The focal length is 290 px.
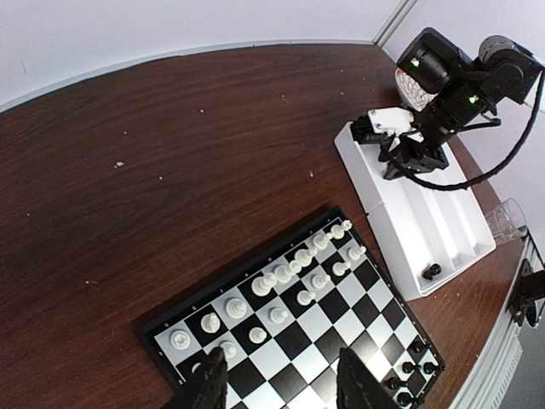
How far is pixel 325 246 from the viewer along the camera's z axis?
1.089ft

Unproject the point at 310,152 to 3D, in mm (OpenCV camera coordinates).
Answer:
(45, -89, 411)

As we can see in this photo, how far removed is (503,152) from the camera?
23.39 inches

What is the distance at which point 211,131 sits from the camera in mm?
366

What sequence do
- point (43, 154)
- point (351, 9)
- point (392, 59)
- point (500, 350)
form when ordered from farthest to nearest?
point (392, 59)
point (351, 9)
point (500, 350)
point (43, 154)

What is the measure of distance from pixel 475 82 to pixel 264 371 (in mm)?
392

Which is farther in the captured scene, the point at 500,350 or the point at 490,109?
the point at 500,350

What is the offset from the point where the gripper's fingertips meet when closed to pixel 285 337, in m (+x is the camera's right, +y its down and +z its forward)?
(0.005, 0.072, 0.178)

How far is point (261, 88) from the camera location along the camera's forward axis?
1.435ft

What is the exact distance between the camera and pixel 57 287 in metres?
0.222

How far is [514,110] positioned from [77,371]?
0.950m

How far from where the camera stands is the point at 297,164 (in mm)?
393

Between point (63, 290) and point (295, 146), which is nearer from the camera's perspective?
point (63, 290)

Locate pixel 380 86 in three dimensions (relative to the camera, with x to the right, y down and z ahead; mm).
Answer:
(230, -291, 586)

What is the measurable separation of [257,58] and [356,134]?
257 millimetres

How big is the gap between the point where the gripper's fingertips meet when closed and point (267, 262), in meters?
0.209

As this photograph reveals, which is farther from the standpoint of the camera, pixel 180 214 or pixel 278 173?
pixel 278 173

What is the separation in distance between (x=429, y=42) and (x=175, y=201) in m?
0.348

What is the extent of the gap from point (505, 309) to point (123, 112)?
0.762m

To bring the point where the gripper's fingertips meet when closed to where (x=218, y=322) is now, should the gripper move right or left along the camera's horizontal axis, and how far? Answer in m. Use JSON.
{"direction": "left", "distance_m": 0.058}

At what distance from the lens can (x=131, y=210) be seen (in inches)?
11.24

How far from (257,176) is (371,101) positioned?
33.6 cm

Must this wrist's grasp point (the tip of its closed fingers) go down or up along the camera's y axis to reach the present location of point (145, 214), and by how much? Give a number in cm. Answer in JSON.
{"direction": "up", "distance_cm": 5.2}

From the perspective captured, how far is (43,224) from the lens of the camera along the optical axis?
0.239 metres

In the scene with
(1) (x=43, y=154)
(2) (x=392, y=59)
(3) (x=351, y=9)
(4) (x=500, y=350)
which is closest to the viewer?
(1) (x=43, y=154)

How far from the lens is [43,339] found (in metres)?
0.196

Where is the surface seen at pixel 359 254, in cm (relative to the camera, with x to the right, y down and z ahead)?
(9.9, 5.0, 34.3)
